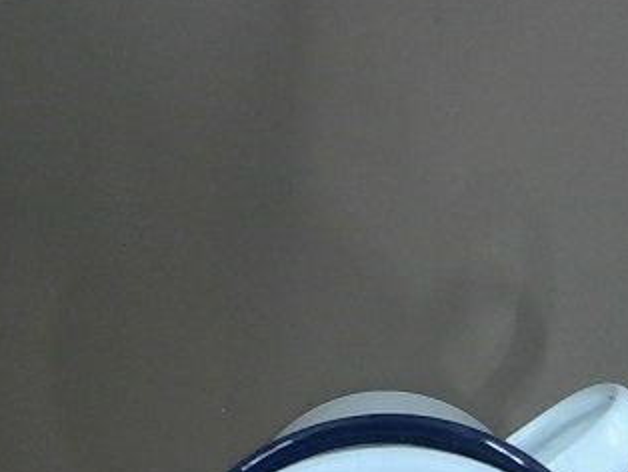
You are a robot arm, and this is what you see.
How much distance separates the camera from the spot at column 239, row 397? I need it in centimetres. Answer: Close to 30.2 centimetres.
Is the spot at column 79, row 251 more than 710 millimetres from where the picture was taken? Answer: no
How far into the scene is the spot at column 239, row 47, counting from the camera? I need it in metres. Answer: Maybe 0.307 metres.
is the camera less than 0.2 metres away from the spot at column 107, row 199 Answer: no
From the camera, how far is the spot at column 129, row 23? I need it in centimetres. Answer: The camera is 31.0 centimetres from the spot at column 129, row 23.
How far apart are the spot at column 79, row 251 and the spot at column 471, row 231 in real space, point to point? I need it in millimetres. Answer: Best guess: 128 millimetres.
